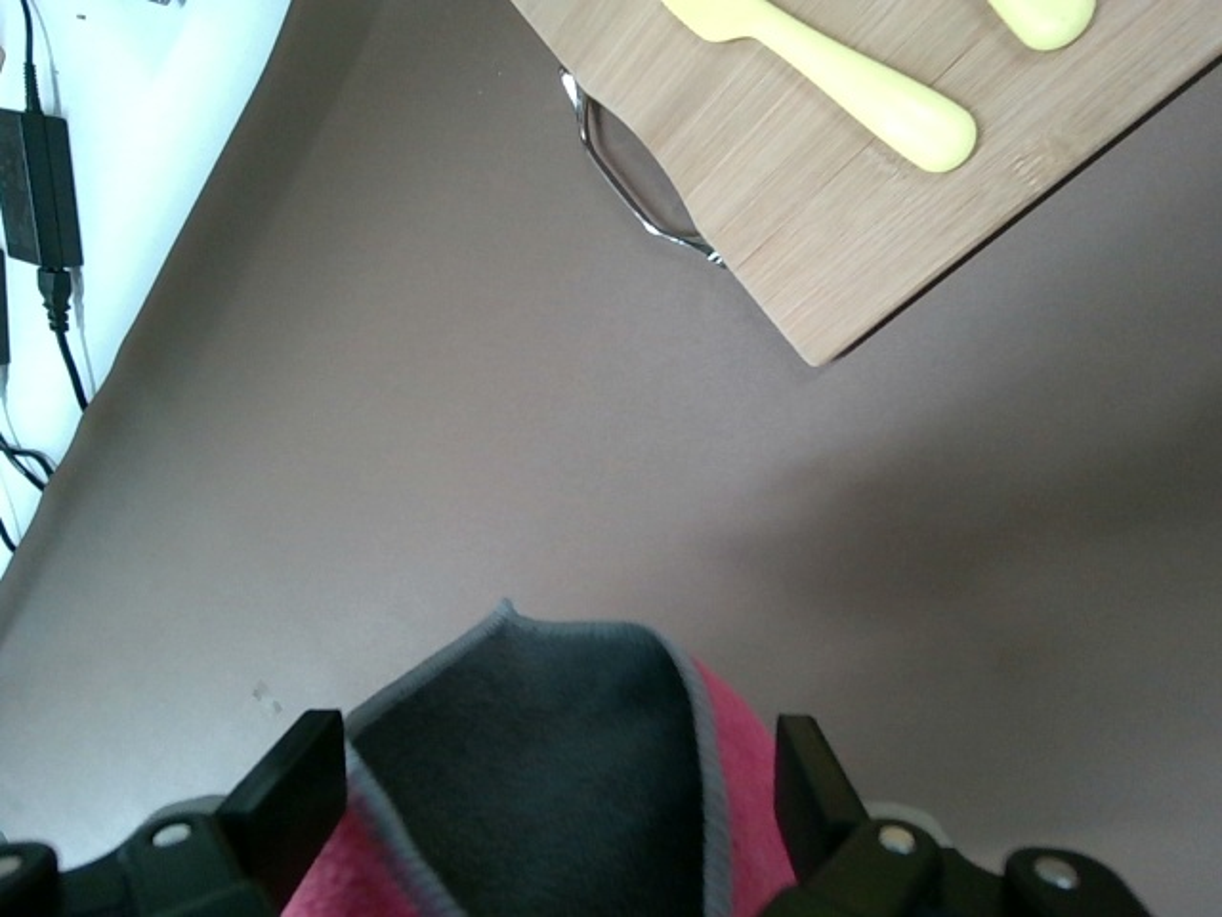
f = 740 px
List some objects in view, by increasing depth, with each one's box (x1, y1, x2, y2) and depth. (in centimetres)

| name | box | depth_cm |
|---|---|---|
| light green utensil | [663, 0, 978, 172] | 25.9 |
| wooden cutting board | [514, 0, 1222, 365] | 29.0 |
| black power adapter | [0, 109, 82, 271] | 52.8 |

